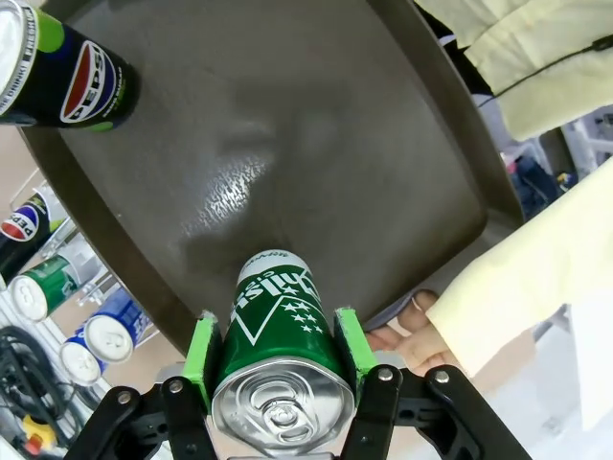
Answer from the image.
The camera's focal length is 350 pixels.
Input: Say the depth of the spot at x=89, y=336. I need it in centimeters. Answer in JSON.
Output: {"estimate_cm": 27}
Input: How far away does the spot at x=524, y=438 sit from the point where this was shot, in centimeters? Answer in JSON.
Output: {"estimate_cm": 104}
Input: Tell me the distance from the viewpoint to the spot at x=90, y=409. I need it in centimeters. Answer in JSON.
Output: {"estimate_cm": 57}
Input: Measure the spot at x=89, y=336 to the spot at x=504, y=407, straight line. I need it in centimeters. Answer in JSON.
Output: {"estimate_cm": 156}
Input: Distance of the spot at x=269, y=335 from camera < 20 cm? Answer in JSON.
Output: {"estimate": true}
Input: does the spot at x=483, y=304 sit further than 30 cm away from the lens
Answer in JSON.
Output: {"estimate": false}
